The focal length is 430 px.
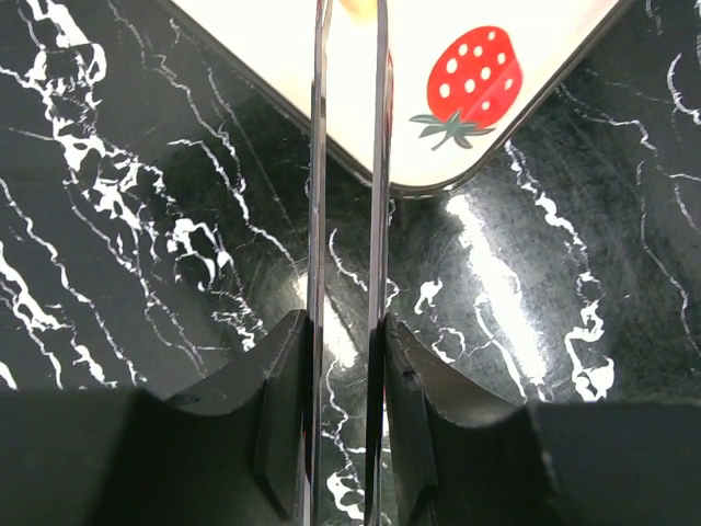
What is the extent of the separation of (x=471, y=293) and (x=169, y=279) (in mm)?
186

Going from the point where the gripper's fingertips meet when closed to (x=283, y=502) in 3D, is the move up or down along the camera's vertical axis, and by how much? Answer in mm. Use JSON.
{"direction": "down", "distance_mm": 37}

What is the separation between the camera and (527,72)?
20.7 centimetres

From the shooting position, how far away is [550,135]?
8.64 inches

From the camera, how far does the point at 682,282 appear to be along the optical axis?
224mm

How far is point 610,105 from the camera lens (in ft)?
0.697

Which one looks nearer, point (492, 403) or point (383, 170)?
point (492, 403)

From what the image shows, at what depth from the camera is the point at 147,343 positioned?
281 millimetres

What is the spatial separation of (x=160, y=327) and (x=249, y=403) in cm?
23.5

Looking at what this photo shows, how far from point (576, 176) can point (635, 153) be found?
0.098 ft

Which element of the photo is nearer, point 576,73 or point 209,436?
point 209,436

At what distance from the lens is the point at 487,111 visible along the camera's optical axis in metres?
0.214

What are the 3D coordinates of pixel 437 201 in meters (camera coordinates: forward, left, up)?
(0.235, -0.047, 0.036)

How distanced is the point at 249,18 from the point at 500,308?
0.681 feet

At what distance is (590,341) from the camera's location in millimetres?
238

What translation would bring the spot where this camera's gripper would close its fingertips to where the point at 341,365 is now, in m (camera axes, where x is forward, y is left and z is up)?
(0.114, 0.005, -0.041)

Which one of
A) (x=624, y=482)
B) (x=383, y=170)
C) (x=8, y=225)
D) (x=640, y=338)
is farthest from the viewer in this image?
(x=8, y=225)

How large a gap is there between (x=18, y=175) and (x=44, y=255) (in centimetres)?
5.3

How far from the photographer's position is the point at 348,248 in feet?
0.813

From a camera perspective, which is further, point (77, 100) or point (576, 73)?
point (77, 100)

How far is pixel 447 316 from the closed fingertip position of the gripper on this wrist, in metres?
0.114

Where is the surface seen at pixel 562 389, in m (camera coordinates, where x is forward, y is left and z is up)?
(0.246, -0.122, -0.071)

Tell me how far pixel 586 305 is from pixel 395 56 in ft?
0.553

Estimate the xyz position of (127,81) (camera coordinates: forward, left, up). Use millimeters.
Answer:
(247, 131, 108)

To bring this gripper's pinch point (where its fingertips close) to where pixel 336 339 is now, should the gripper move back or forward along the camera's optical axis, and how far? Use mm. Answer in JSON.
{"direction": "forward", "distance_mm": 111}

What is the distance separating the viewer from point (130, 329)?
0.922 ft

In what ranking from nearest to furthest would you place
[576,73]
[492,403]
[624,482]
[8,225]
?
[624,482] < [492,403] < [576,73] < [8,225]
